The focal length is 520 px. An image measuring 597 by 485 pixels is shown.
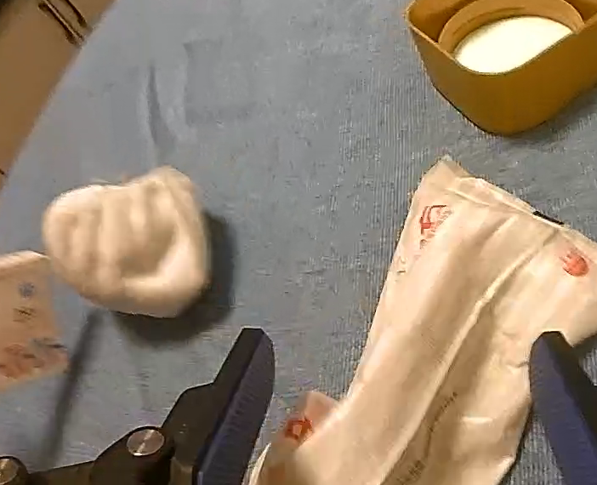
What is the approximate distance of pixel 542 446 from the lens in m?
0.119

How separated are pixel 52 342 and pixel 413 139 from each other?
6.93 inches

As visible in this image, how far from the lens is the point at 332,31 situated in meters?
0.256

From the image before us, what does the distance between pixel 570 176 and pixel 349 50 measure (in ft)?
0.429

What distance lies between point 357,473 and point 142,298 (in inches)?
4.09

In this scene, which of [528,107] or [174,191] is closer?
[528,107]

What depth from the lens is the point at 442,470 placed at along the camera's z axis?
11.5 centimetres

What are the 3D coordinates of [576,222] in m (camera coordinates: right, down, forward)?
(0.084, -0.005, 0.143)

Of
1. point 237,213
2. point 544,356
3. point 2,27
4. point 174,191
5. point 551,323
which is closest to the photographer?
point 544,356

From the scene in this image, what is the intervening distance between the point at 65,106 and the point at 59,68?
818 millimetres

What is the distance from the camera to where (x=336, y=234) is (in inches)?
7.38

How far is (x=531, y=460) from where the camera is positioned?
11.8cm

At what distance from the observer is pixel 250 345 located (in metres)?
0.114

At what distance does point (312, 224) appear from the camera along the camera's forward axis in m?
0.196

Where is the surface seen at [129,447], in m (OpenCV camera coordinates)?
(-0.030, 0.035, 0.082)

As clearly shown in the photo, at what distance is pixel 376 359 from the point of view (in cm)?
12.2

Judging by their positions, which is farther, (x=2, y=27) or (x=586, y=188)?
(x=2, y=27)

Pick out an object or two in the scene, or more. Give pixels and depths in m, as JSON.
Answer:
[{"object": "tan square cap", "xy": [508, 42], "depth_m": 0.187}]
